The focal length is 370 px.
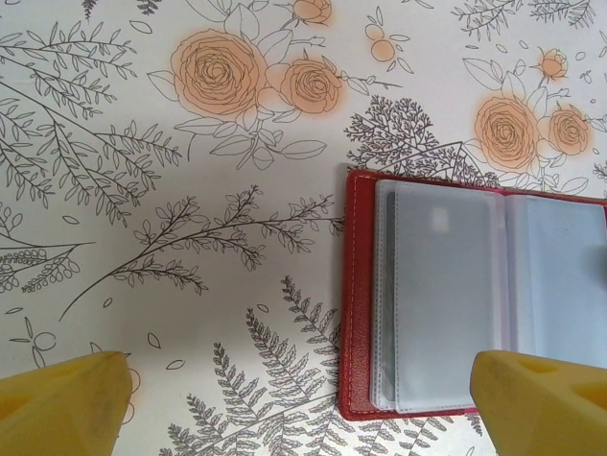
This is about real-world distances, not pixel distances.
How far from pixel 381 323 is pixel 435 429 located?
0.057 m

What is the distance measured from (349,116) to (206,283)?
98mm

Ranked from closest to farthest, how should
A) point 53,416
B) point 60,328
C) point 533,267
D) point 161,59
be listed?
point 53,416 < point 60,328 < point 161,59 < point 533,267

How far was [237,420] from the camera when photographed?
144mm

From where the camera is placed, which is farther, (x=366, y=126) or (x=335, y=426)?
(x=366, y=126)

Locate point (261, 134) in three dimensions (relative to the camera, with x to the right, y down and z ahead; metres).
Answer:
(-0.018, -0.040, 0.162)

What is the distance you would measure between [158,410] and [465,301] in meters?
0.133

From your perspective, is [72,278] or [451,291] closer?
[72,278]

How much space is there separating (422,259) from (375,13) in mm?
123

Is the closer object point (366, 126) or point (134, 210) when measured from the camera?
point (134, 210)

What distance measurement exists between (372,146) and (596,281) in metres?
0.135

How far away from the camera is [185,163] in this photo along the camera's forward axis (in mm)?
152

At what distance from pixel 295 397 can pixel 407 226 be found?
85 millimetres

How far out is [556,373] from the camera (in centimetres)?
7.4

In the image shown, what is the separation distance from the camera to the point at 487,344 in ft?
0.542

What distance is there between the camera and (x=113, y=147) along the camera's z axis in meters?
0.147

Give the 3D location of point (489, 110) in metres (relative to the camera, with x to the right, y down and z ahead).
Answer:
(0.097, -0.061, 0.192)

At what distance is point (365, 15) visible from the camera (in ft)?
0.597

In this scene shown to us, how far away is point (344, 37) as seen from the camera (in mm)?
178

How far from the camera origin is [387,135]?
176 millimetres

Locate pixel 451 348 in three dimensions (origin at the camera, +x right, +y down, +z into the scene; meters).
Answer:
(0.064, 0.052, 0.159)

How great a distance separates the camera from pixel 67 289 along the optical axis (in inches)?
5.38

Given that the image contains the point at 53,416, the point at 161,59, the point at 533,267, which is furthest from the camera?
the point at 533,267
